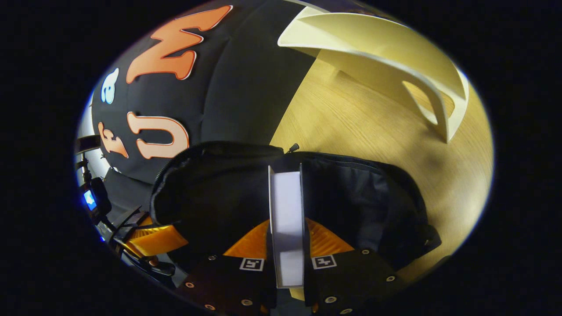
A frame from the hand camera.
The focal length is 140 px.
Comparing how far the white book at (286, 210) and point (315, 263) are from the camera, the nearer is point (315, 263).
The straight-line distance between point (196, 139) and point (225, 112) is 7.2 inches.
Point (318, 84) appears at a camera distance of 13.9 inches.
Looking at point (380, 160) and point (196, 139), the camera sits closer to point (380, 160).
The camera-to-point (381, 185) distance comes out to 6.0 inches.
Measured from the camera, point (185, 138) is 18.8 inches away.
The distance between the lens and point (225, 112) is 18.0 inches.
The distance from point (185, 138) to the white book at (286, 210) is 21.9 inches.
